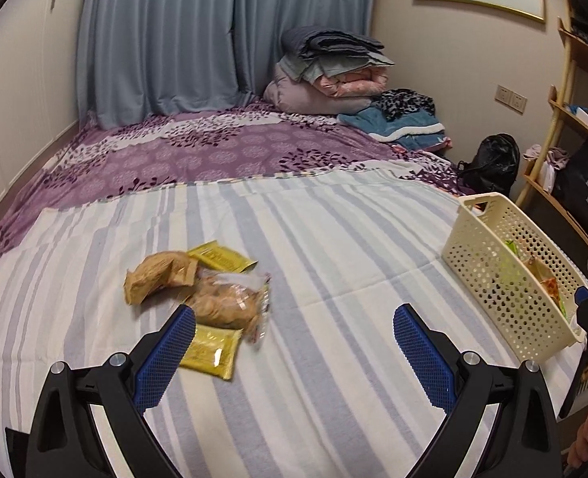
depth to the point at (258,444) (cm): 16.0
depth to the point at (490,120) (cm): 82.8
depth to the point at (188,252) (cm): 30.3
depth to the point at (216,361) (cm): 21.1
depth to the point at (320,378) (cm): 21.5
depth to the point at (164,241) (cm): 35.5
